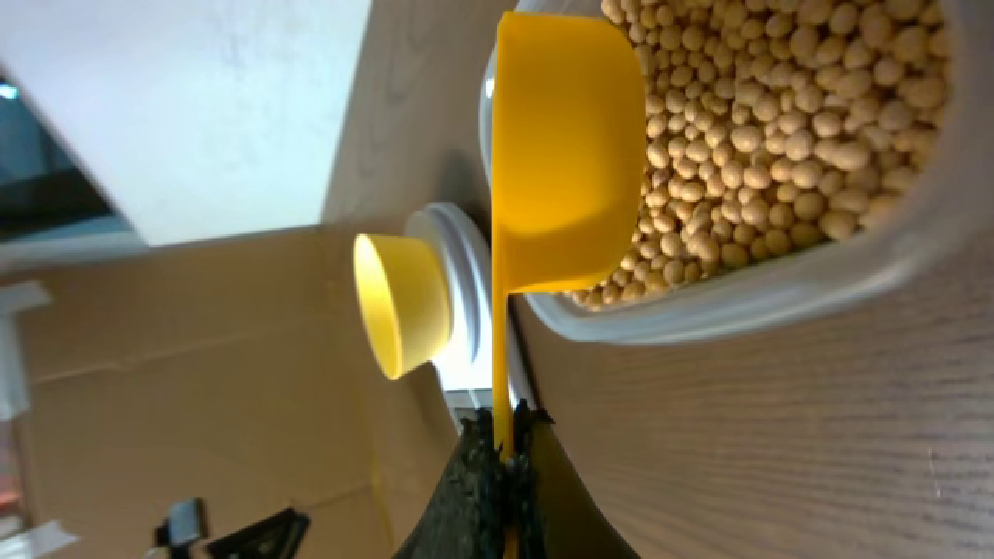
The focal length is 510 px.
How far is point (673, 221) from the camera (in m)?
0.158
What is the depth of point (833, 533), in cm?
18.3
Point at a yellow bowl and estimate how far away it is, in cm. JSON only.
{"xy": [401, 286], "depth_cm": 35.7}
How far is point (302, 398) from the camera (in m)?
1.100
